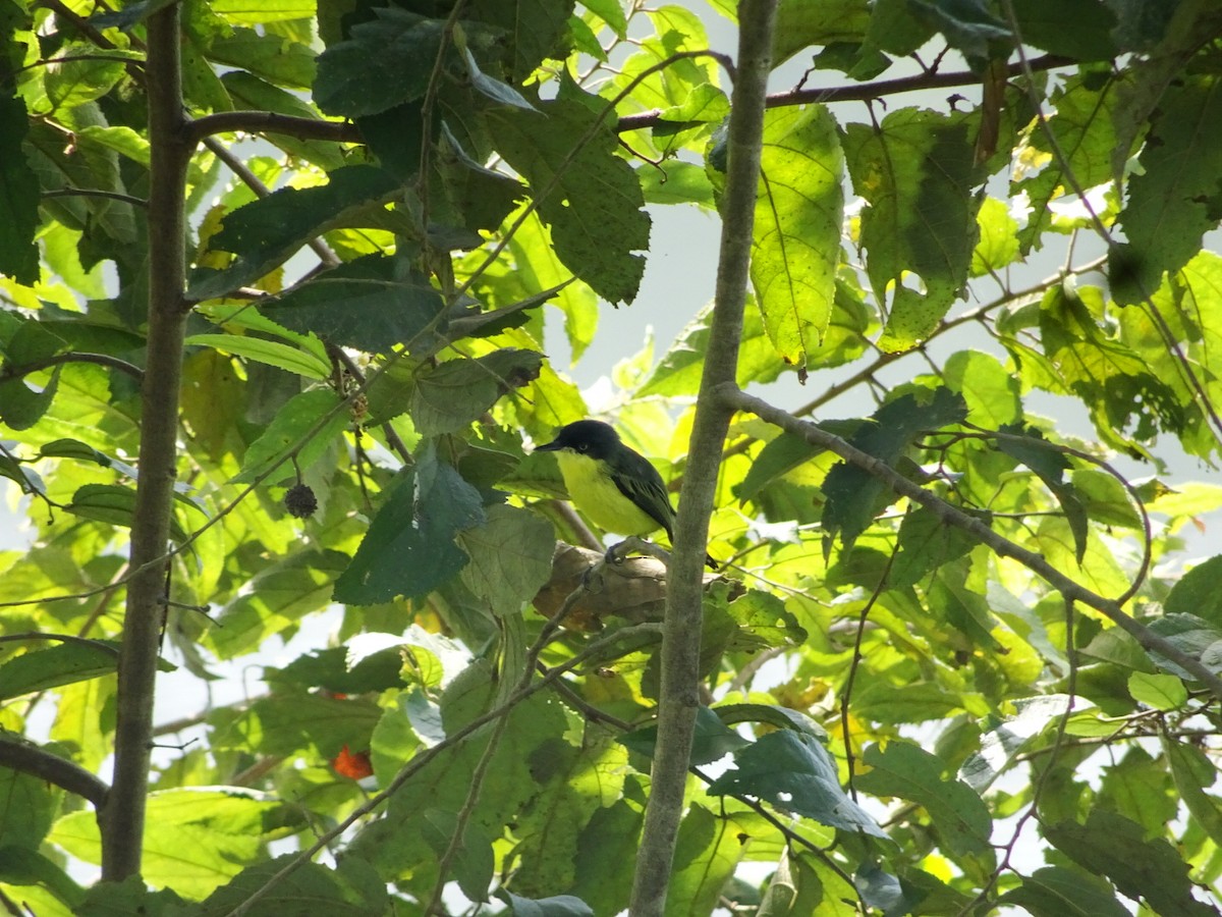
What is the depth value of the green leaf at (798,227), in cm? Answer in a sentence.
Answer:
From the viewpoint of this photo, the green leaf at (798,227) is 89.1cm away.
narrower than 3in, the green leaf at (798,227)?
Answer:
Yes
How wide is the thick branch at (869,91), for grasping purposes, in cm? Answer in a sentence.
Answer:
Edge to edge, the thick branch at (869,91) spans 0.7cm.
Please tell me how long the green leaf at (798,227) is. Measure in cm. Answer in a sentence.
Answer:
The estimated length of the green leaf at (798,227) is 11.7cm.
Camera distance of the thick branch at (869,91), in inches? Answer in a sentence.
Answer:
In this image, the depth of the thick branch at (869,91) is roughly 33.7in.
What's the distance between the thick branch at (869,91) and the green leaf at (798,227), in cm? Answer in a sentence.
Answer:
The green leaf at (798,227) lies at a distance from the thick branch at (869,91) of about 7.2cm.
